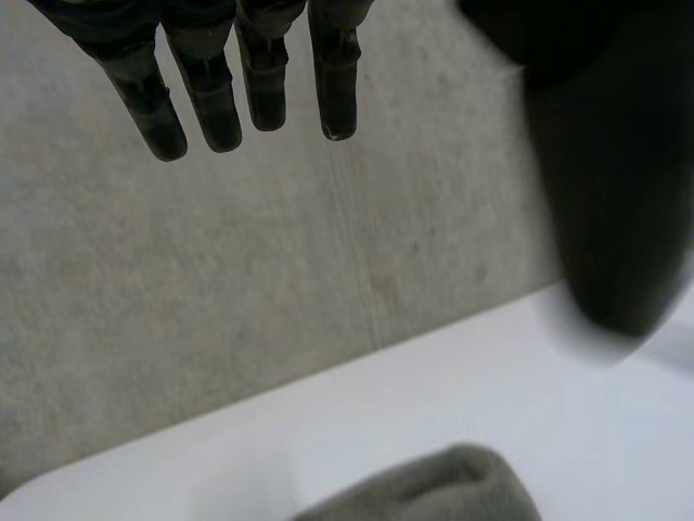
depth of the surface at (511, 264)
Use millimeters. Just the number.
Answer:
769
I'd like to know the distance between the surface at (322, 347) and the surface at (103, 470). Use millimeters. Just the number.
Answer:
336
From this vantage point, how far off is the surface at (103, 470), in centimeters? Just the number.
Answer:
55.2
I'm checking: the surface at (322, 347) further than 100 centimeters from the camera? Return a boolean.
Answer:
False
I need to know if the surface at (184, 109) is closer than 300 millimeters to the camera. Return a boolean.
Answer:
False
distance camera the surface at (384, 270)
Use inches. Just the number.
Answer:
27.3
